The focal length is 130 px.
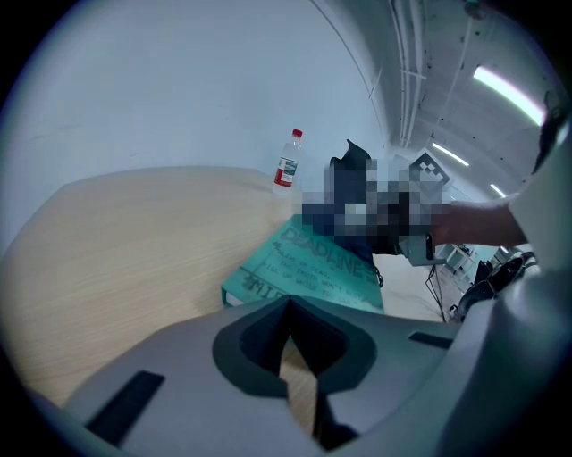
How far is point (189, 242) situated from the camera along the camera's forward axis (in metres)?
0.176

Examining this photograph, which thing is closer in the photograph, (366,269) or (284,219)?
(366,269)

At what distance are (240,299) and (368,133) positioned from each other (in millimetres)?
2580

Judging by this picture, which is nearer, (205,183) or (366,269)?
(366,269)

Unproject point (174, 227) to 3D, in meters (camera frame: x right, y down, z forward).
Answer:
(-0.185, -0.004, 0.190)

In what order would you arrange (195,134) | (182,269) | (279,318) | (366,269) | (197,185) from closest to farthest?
(279,318) < (182,269) < (366,269) < (197,185) < (195,134)

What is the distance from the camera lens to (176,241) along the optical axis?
6.64 inches

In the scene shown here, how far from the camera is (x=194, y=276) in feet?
0.451

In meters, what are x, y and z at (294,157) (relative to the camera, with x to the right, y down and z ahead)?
(0.031, -0.242, 0.421)

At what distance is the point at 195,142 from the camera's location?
497mm

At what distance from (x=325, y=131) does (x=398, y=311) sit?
4.622ft

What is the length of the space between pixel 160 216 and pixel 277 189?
1.191ft

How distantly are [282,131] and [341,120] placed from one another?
0.839 m

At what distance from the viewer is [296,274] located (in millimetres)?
146

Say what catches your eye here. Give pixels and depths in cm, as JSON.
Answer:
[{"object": "book", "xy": [313, 267], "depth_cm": 16.2}]

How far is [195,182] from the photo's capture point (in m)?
0.373

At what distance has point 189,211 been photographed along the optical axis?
0.782 ft

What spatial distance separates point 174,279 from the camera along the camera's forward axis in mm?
123
